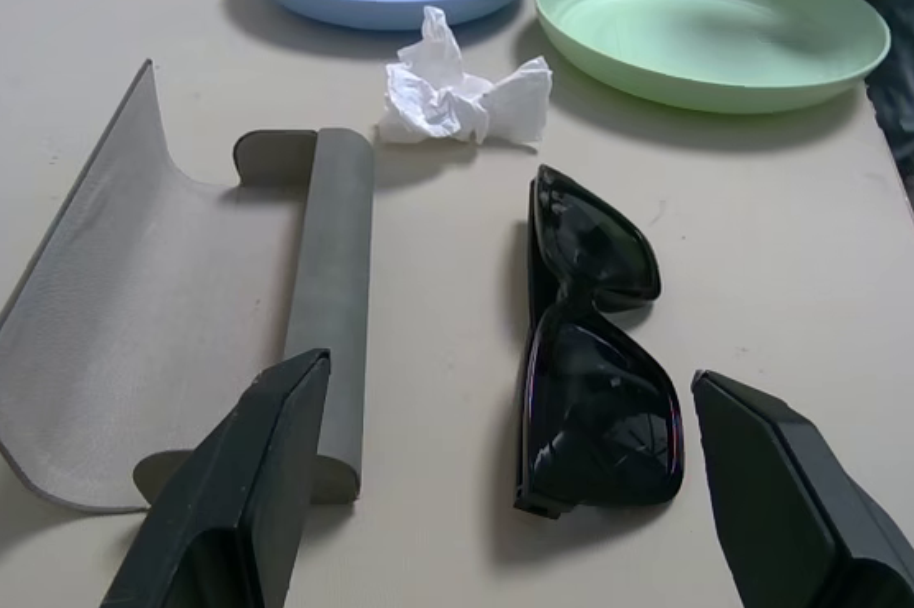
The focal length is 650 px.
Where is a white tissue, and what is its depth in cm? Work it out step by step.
Pixel: (434, 101)
Opposite edges: (386, 71), (547, 94)
Size in pixels = √((547 - 386)² + (94 - 71)²) = 163 px
True size ≈ 7.5 cm
Depth = focal length · true size / size in pixels = 650 · 7.5 / 163 = 29.9 cm
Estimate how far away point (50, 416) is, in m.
0.175
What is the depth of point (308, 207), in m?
0.230
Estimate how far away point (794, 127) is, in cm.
32.6
